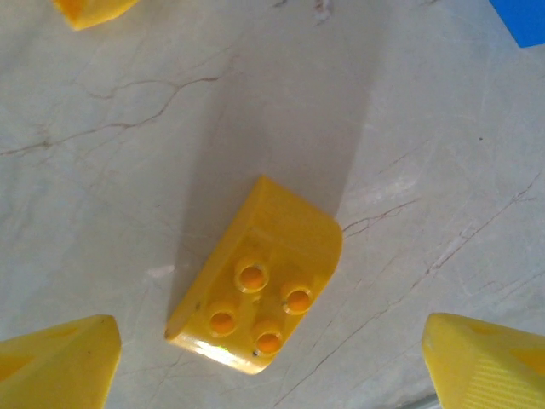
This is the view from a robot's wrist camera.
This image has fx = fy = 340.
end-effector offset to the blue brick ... 7.8 centimetres to the right, 8.0 centimetres up and 5.0 centimetres forward
